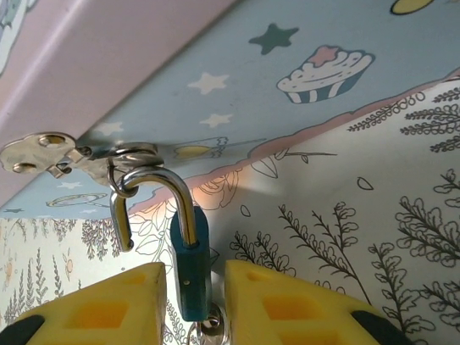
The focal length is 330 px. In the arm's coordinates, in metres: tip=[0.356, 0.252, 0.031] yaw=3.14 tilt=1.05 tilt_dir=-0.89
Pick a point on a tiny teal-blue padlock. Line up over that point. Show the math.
Tiny teal-blue padlock: at (190, 274)
Where the gripper would land: (196, 276)
Error right in the picture ~ -0.001 m
Error up in the picture ~ 0.000 m
Picture right, in the arm's axes = (cos(yaw), sin(yaw)) = (cos(3.14), sin(3.14)) = (-1.000, 0.002)
Picture up, in the arm's axes = (-sin(yaw), cos(yaw)) = (-0.002, -1.000)
Move = error right * picture right + error up * picture up = -0.001 * (-1.000, 0.002) + 0.000 * (-0.002, -1.000) = (0.001, 0.000) m
Goal = tip + move = (0.356, 0.252) + (0.001, 0.000) = (0.357, 0.252) m
Distance to move = sqrt(0.001**2 + 0.000**2) = 0.001 m
Lined up before the move (within 0.02 m)? 0.001 < 0.02, so yes
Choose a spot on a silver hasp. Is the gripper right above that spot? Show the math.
Silver hasp: at (46, 153)
Where the gripper would land: (196, 276)
Error right in the picture ~ 0.001 m
Error up in the picture ~ 0.027 m
Picture right, in the arm's axes = (cos(yaw), sin(yaw)) = (cos(3.14), sin(3.14)) = (-1.000, 0.002)
Picture up, in the arm's axes = (-sin(yaw), cos(yaw)) = (-0.002, -1.000)
Move = error right * picture right + error up * picture up = 0.001 * (-1.000, 0.002) + 0.027 * (-0.002, -1.000) = (-0.001, -0.027) m
Goal = tip + move = (0.356, 0.252) + (-0.001, -0.027) = (0.355, 0.225) m
Distance to move = sqrt((-0.001)**2 + (-0.027)**2) = 0.027 m
Lined up (within 0.02 m)? 0.027 >= 0.02, so no
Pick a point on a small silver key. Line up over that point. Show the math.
Small silver key: at (213, 333)
Where the gripper would land: (196, 276)
Error right in the picture ~ -0.012 m (measured in the arm's xy plane; from this camera angle, the point appears right of the landing spot)
Error up in the picture ~ -0.019 m
Picture right, in the arm's axes = (cos(yaw), sin(yaw)) = (cos(3.14), sin(3.14)) = (-1.000, 0.002)
Picture up, in the arm's axes = (-sin(yaw), cos(yaw)) = (-0.002, -1.000)
Move = error right * picture right + error up * picture up = -0.012 * (-1.000, 0.002) + (-0.019) * (-0.002, -1.000) = (0.012, 0.019) m
Goal = tip + move = (0.356, 0.252) + (0.012, 0.019) = (0.368, 0.271) m
Distance to move = sqrt(0.012**2 + 0.019**2) = 0.022 m
Lined up before the move (within 0.02 m)? 0.022 >= 0.02, so no
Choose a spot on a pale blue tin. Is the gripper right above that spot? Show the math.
Pale blue tin: at (325, 24)
Where the gripper would land: (196, 276)
Error right in the picture ~ 0.056 m
Error up in the picture ~ 0.038 m
Picture right, in the arm's axes = (cos(yaw), sin(yaw)) = (cos(3.14), sin(3.14)) = (-1.000, 0.002)
Picture up, in the arm's axes = (-sin(yaw), cos(yaw)) = (-0.002, -1.000)
Move = error right * picture right + error up * picture up = 0.056 * (-1.000, 0.002) + 0.038 * (-0.002, -1.000) = (-0.056, -0.038) m
Goal = tip + move = (0.356, 0.252) + (-0.056, -0.038) = (0.300, 0.214) m
Distance to move = sqrt((-0.056)**2 + (-0.038)**2) = 0.068 m
Lined up (within 0.02 m)? 0.068 >= 0.02, so no
